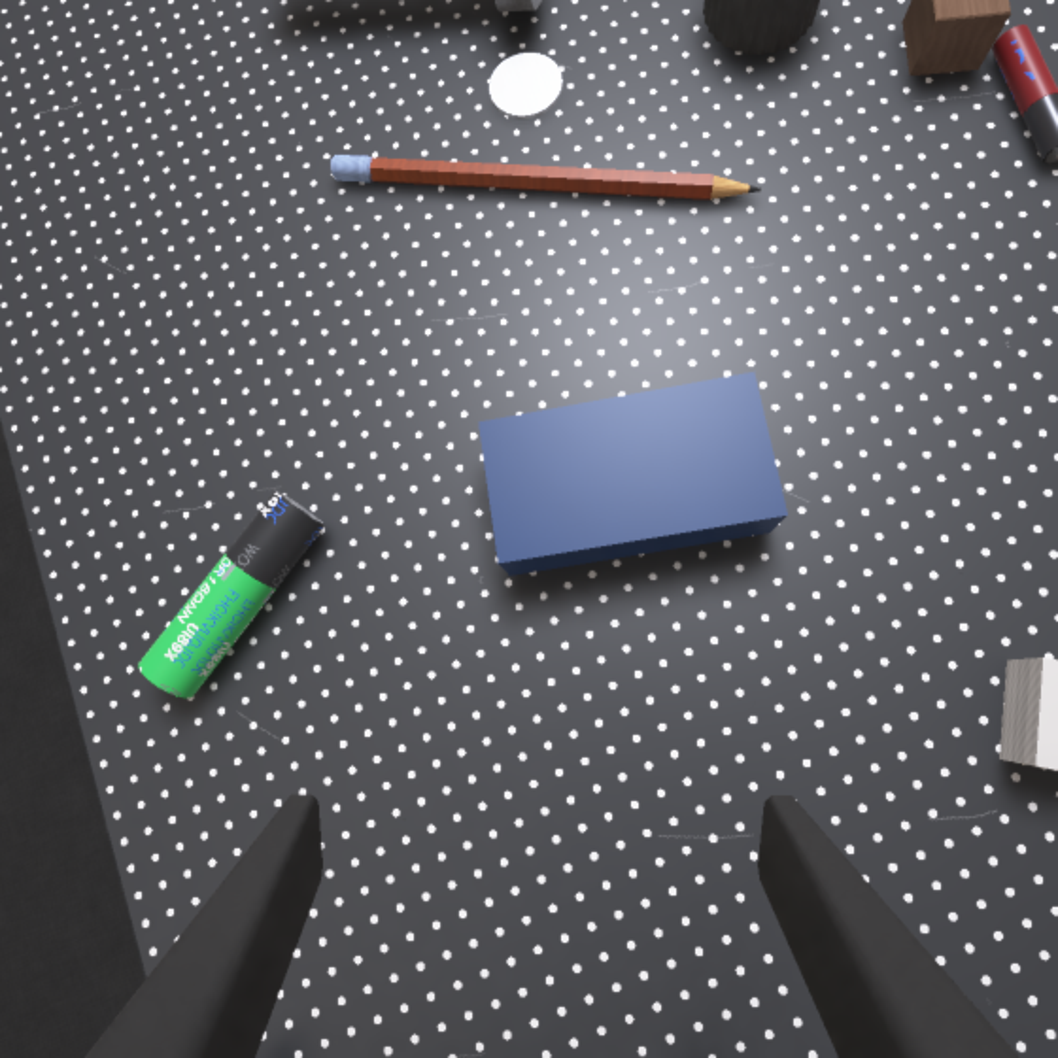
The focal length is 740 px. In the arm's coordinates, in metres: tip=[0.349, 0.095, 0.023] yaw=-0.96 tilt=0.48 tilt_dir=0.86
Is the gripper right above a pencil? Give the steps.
Pencil: at (535, 178)
Going straight down, the gripper lands at: (576, 765)
Gap right in the picture ≈ -0.012 m
Gap up in the picture ≈ 0.188 m
Picture right, in the arm's axes = (cos(yaw), sin(yaw)) = (cos(-0.96), sin(-0.96)) = (0.574, -0.819)
Picture up, in the arm's axes = (-sin(yaw), cos(yaw)) = (0.819, 0.574)
Move = gap right × picture right + gap up × picture up = -0.012 × (0.574, -0.819) + 0.188 × (0.819, 0.574) = (0.147, 0.118) m
New position = tip + move = (0.349, 0.095) + (0.147, 0.118) = (0.496, 0.213) m
Distance to move = √(0.147² + 0.118²) = 0.189 m
Lined up (within 0.02 m)? 0.189 ≥ 0.02, so no
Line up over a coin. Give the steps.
Coin: at (526, 85)
Going straight down, the gripper lands at: (576, 765)
Gap right in the picture ≈ -0.014 m
Gap up in the picture ≈ 0.229 m
Picture right, in the arm's axes = (cos(yaw), sin(yaw)) = (cos(-0.96), sin(-0.96)) = (0.574, -0.819)
Picture up, in the arm's axes = (-sin(yaw), cos(yaw)) = (0.819, 0.574)
Move = gap right × picture right + gap up × picture up = -0.014 × (0.574, -0.819) + 0.229 × (0.819, 0.574) = (0.180, 0.143) m
New position = tip + move = (0.349, 0.095) + (0.180, 0.143) = (0.529, 0.238) m
Distance to move = √(0.180² + 0.143²) = 0.230 m
Lined up before moving (within 0.02 m)? 0.230 ≥ 0.02, so no
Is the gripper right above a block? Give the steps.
Block: at (631, 475)
Going straight down, the gripper lands at: (576, 765)
Gap right in the picture ≈ 0.018 m
Gap up in the picture ≈ 0.079 m
Picture right, in the arm's axes = (cos(yaw), sin(yaw)) = (cos(-0.96), sin(-0.96)) = (0.574, -0.819)
Picture up, in the arm's axes = (-sin(yaw), cos(yaw)) = (0.819, 0.574)
Move = gap right × picture right + gap up × picture up = 0.018 × (0.574, -0.819) + 0.079 × (0.819, 0.574) = (0.075, 0.031) m
New position = tip + move = (0.349, 0.095) + (0.075, 0.031) = (0.424, 0.126) m
Distance to move = √(0.075² + 0.031²) = 0.081 m
Lined up (within 0.02 m)? 0.081 ≥ 0.02, so no
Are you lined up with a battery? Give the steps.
Battery: at (231, 596)
Going straight down, the gripper lands at: (576, 765)
Gap right in the picture ≈ -0.100 m
Gap up in the picture ≈ 0.048 m
Picture right, in the arm's axes = (cos(yaw), sin(yaw)) = (cos(-0.96), sin(-0.96)) = (0.574, -0.819)
Picture up, in the arm's axes = (-sin(yaw), cos(yaw)) = (0.819, 0.574)
Move = gap right × picture right + gap up × picture up = -0.100 × (0.574, -0.819) + 0.048 × (0.819, 0.574) = (-0.018, 0.109) m
New position = tip + move = (0.349, 0.095) + (-0.018, 0.109) = (0.331, 0.204) m
Distance to move = √((-0.018)² + 0.109²) = 0.110 m
Lined up (within 0.02 m)? 0.110 ≥ 0.02, so no
